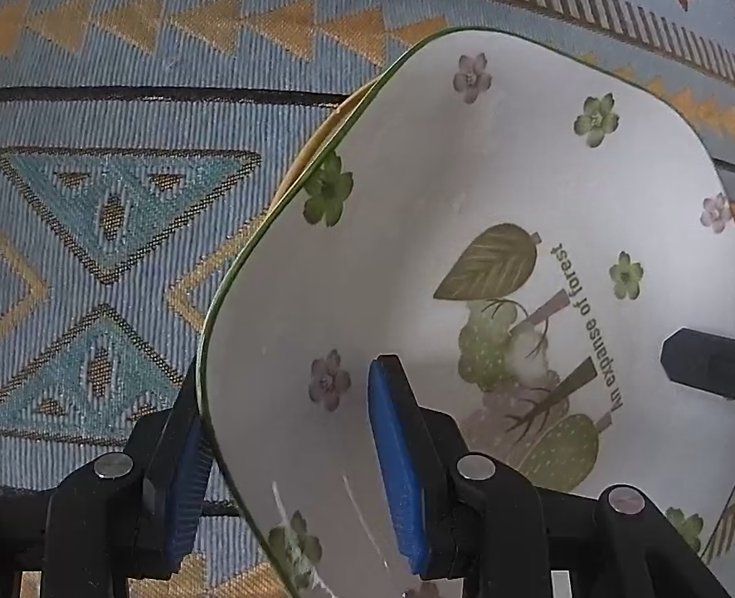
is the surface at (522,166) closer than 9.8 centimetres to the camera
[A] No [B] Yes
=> [A]
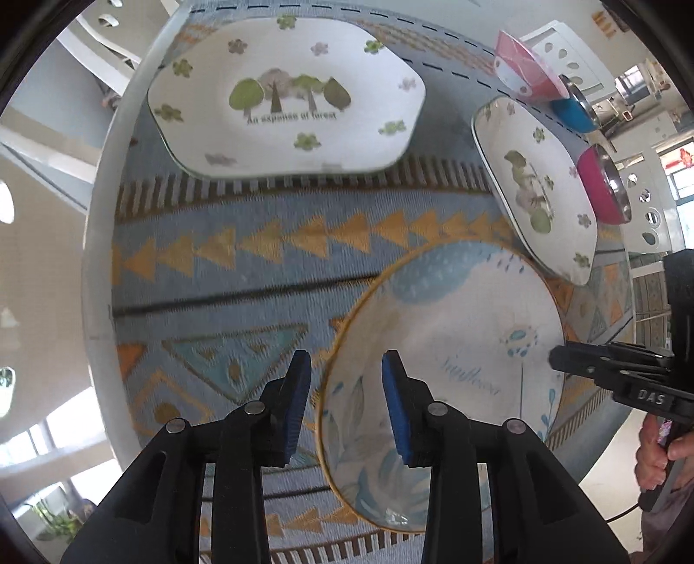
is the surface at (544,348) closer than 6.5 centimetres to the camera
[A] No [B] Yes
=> [A]
